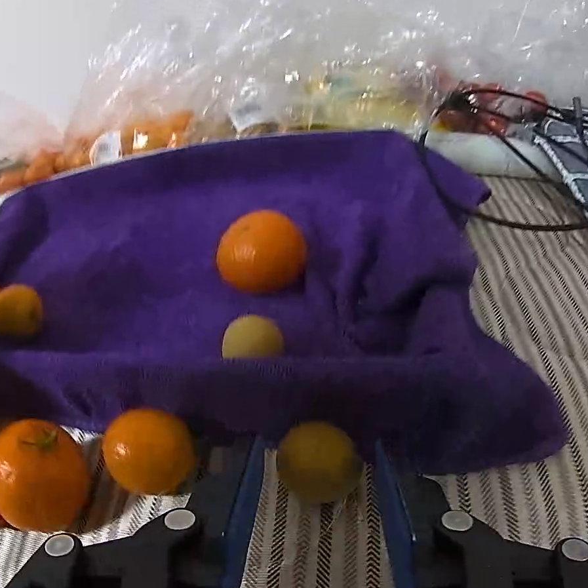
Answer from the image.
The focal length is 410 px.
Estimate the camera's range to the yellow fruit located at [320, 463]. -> Approximately 11.5cm.
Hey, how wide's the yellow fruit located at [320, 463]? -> I'd put it at 2.7cm.
